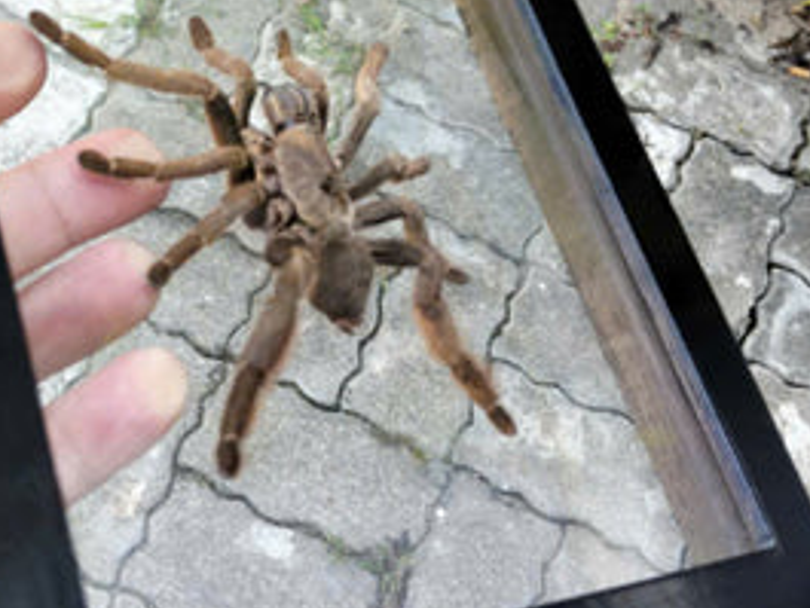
How far back from the lens is the dried spider specimen? Use a full sentence.
Seen from the camera, the dried spider specimen lies at a depth of 25.4 cm.
